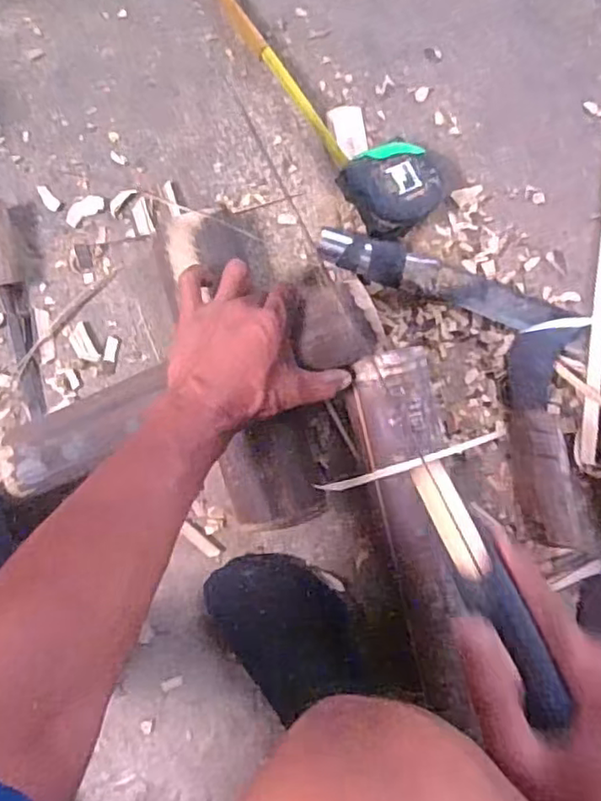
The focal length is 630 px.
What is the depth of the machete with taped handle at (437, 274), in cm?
58.1
